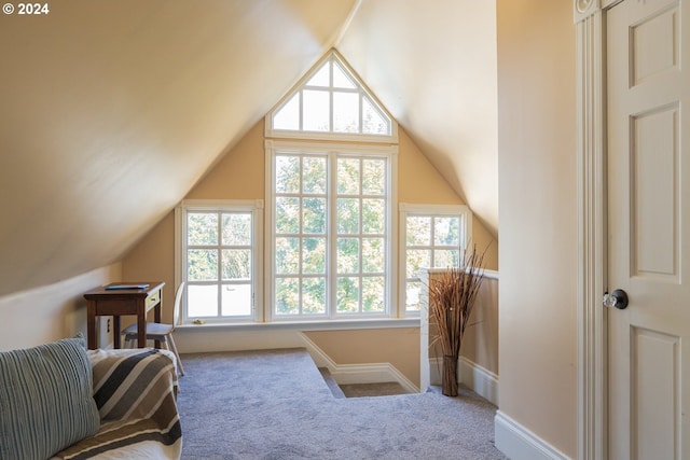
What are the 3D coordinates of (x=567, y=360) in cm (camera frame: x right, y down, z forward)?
(99, 58, 186)

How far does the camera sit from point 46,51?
1.09 metres

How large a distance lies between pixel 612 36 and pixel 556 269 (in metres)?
0.99

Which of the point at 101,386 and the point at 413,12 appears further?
the point at 413,12

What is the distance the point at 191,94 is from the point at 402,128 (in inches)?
115

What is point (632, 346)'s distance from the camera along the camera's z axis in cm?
157

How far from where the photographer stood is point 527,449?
2.10m

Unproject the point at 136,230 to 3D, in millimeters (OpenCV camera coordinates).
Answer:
(-1717, 0, 3463)

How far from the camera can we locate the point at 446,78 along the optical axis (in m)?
3.38

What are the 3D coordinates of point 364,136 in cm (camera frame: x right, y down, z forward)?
(22, -103, 461)

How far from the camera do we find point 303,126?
14.8 ft

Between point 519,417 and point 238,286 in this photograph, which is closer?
point 519,417

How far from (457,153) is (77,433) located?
3.60m

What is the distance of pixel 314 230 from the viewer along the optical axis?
4574mm

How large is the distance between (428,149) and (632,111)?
3.01 metres

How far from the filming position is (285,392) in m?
3.17

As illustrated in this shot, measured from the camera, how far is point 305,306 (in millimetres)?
4543

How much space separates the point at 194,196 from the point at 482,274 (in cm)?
288

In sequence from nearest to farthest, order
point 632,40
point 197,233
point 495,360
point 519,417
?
1. point 632,40
2. point 519,417
3. point 495,360
4. point 197,233

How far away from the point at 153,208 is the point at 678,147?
331 cm

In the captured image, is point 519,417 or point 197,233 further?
point 197,233

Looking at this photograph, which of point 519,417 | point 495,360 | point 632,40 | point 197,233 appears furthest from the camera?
point 197,233

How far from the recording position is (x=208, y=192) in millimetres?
4309
